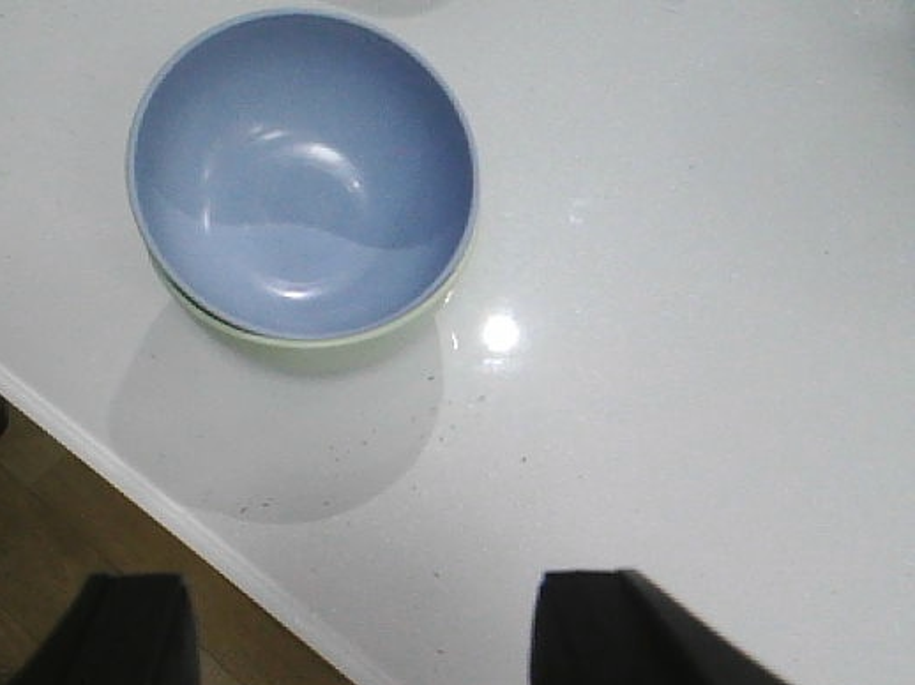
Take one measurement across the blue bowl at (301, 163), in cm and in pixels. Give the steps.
True span ≈ 13.2 cm
Edges: (128, 176), (474, 176)
Span in pixels = 474 − 128 = 346 px
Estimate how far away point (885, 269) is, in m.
0.397
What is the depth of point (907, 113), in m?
0.441
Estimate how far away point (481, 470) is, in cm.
35.4
